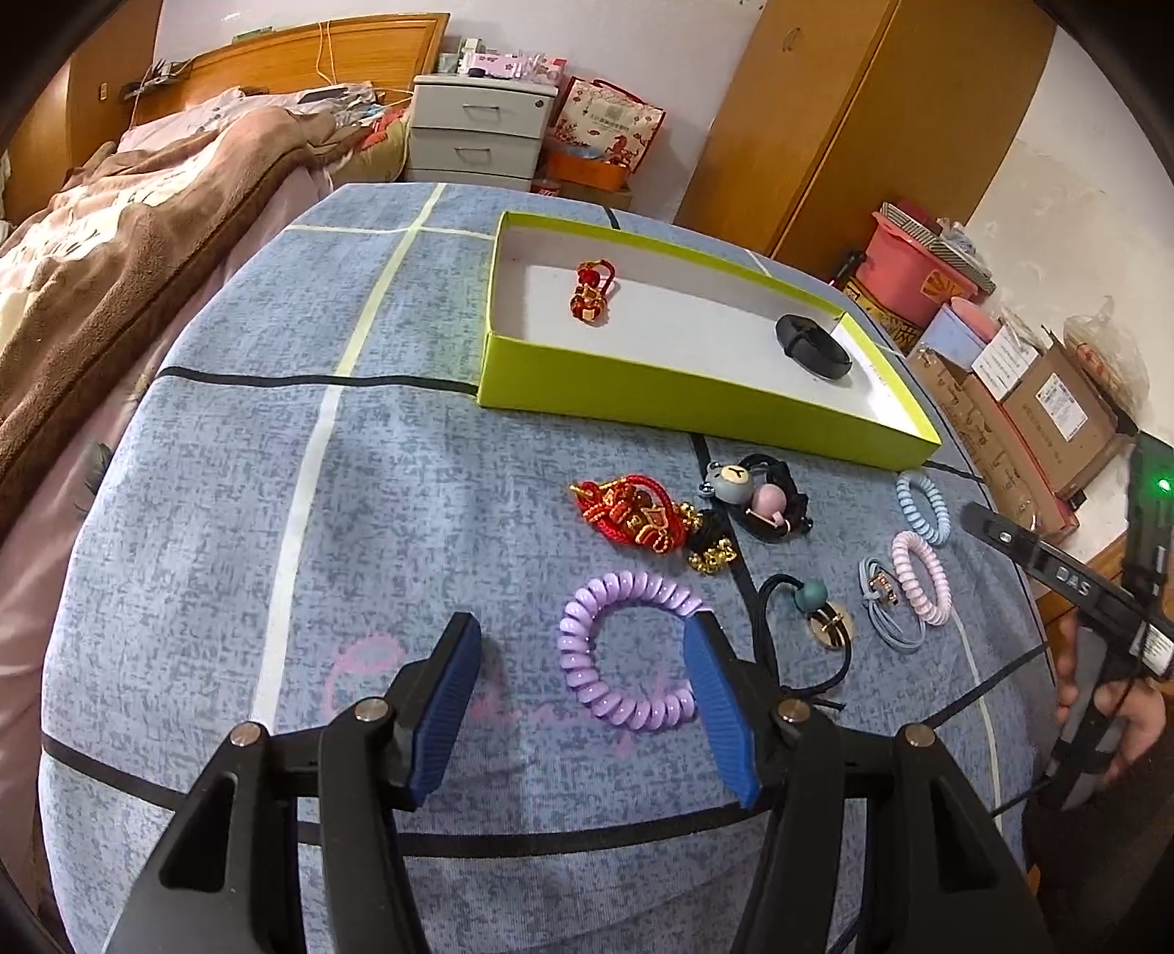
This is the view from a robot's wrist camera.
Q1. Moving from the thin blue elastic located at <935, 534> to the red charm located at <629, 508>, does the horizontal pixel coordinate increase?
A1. no

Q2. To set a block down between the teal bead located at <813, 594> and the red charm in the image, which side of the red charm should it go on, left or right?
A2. right

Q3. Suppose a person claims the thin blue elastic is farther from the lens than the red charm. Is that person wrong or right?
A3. right

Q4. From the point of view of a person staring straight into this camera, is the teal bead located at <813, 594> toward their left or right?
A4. left

